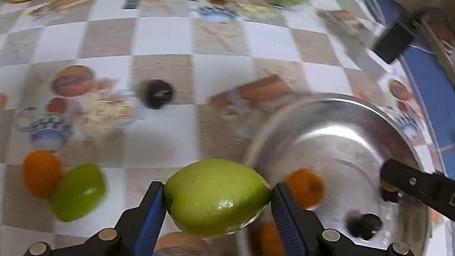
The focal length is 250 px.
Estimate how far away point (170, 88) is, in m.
0.22
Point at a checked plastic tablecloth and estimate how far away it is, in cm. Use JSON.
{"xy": [115, 43], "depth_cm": 25.5}
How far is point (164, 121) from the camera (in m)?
0.23
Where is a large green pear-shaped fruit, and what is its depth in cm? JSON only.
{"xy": [216, 196], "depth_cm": 10.2}
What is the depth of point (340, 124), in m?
0.24
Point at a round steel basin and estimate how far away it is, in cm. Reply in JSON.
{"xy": [328, 116], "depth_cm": 23.7}
